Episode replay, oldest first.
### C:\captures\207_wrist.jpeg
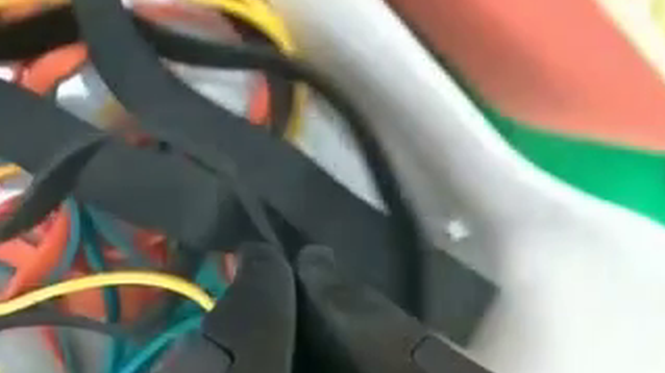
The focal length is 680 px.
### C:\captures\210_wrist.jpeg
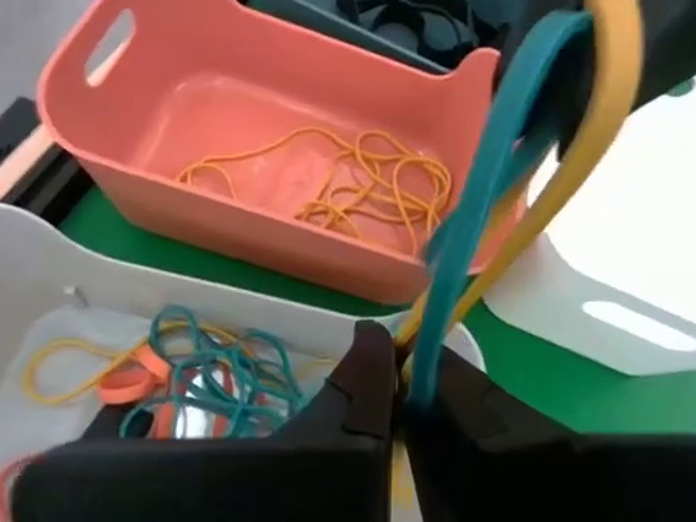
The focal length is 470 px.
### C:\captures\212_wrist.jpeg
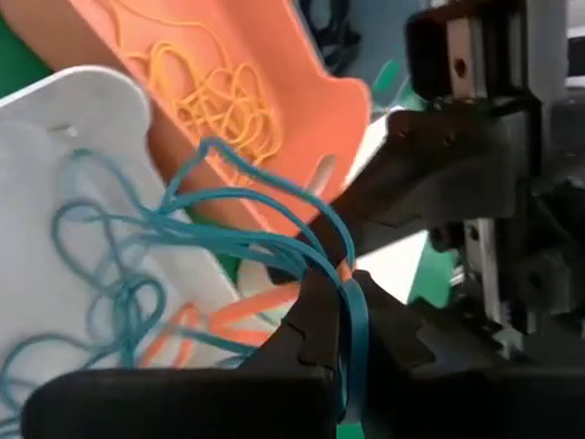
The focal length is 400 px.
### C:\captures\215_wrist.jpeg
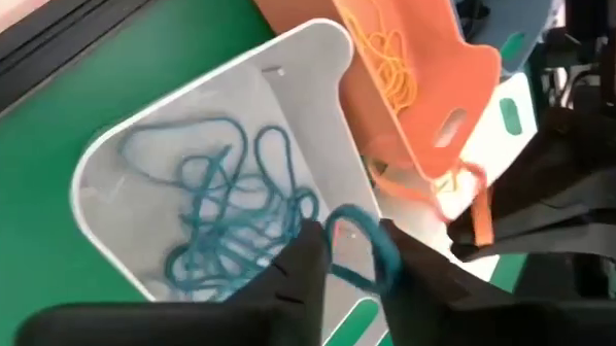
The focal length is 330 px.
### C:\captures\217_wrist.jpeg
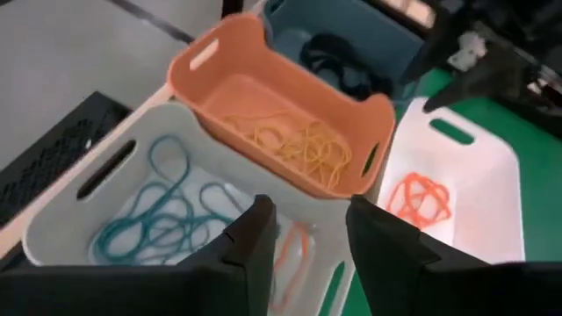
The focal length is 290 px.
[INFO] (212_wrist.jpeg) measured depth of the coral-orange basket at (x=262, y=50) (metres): 0.28
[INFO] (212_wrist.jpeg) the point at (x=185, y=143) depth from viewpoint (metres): 0.17
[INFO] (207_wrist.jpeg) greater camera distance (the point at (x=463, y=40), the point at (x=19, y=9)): point at (x=463, y=40)
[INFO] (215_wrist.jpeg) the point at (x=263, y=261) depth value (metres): 0.24
